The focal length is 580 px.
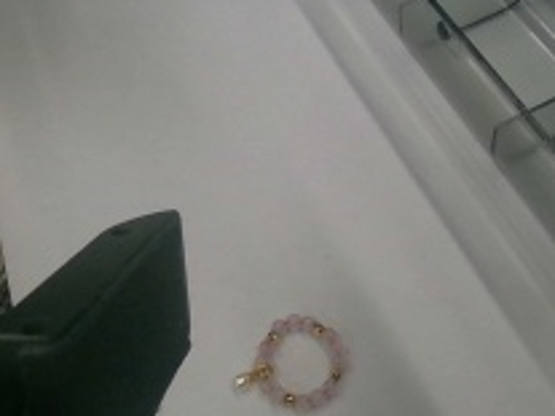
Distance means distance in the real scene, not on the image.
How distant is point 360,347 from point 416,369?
0.057 feet

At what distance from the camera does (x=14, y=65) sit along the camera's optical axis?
0.254m

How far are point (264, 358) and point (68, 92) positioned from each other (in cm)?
13.7

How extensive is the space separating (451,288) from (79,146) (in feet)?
0.477

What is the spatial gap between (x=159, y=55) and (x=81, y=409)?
0.648 ft

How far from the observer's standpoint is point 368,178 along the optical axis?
0.647 feet

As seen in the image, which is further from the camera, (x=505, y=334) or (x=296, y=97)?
(x=296, y=97)

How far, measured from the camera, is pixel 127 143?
0.223m

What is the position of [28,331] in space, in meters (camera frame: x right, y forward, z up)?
(-0.026, 0.065, -0.013)

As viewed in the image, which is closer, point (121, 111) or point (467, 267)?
point (467, 267)

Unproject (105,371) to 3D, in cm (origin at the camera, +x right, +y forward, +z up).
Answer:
(-1.9, 6.9, -1.9)

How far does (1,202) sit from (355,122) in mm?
130

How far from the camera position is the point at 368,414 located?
161 millimetres

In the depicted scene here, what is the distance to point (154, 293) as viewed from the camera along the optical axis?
0.262 ft

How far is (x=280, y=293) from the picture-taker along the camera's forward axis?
18.4 centimetres

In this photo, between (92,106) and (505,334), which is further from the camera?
(92,106)

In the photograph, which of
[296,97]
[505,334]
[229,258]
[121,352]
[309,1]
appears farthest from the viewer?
[309,1]

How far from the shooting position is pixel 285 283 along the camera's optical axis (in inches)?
7.29

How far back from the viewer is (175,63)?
238mm

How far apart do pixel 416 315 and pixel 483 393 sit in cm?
2.9

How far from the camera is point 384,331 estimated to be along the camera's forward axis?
0.171 metres

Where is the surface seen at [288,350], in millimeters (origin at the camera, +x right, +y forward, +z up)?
(4, 174, -42)

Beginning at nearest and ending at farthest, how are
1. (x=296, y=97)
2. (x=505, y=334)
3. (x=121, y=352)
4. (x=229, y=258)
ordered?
1. (x=121, y=352)
2. (x=505, y=334)
3. (x=229, y=258)
4. (x=296, y=97)
